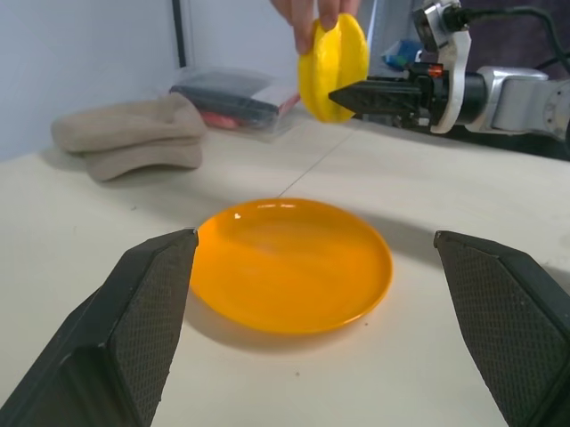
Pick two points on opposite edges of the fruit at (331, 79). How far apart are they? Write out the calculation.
Real span ≈ 8.3 cm
Endpoints: (328, 122), (336, 23)
Span in pixels = sqrt((336 - 328)^2 + (122 - 23)^2) = 99 px
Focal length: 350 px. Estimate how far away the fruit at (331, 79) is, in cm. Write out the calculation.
Distance = focal length * real span / span in pixels = 350 * 8.3 / 99 = 29.3 cm
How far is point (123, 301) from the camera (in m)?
0.063
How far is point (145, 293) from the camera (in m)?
0.068
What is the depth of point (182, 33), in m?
0.962
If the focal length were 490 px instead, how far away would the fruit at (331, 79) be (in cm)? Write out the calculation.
Distance = focal length * real span / span in pixels = 490 * 8.3 / 99 = 41.1 cm
